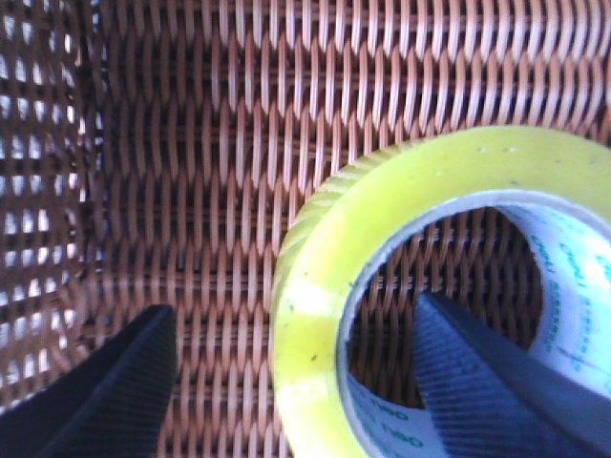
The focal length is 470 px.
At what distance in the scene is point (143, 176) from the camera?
6.50 inches

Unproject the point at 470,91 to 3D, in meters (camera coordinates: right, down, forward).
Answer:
(0.058, -0.041, 0.166)

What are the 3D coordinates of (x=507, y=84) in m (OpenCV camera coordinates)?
(0.071, -0.044, 0.166)

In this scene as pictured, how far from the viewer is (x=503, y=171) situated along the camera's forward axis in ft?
0.396

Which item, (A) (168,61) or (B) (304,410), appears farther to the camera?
(A) (168,61)

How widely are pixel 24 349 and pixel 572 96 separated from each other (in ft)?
0.674

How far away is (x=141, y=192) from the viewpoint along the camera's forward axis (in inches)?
6.52

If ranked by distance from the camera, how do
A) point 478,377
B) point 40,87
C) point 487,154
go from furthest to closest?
1. point 40,87
2. point 487,154
3. point 478,377

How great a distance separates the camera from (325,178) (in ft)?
0.548

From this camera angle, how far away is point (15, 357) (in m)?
0.151

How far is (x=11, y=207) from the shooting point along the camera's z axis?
14.8cm

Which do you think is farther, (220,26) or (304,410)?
(220,26)

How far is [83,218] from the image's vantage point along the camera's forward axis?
6.51 inches

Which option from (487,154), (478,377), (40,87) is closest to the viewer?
(478,377)

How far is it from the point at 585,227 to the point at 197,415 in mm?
143

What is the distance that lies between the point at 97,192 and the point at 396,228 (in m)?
0.107

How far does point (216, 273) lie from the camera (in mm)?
171

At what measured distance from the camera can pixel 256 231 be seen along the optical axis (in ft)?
0.553

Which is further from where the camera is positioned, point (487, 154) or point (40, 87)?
point (40, 87)

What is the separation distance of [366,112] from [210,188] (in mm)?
62

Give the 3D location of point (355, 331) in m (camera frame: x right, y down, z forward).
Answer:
(0.018, 0.046, 0.174)

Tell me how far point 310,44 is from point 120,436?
13.1 cm
